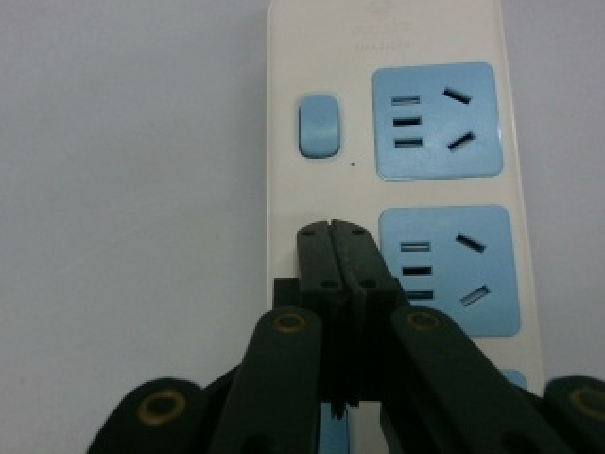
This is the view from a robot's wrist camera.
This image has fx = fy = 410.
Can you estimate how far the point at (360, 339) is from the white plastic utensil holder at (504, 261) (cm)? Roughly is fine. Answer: Not in view.
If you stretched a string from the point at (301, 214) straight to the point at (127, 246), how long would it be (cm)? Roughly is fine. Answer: About 7 cm.
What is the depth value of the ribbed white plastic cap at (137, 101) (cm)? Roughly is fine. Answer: Not in the image.
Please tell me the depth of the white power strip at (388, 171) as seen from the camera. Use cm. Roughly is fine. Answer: About 11 cm.
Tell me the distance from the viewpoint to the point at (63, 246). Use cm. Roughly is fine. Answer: About 15 cm.
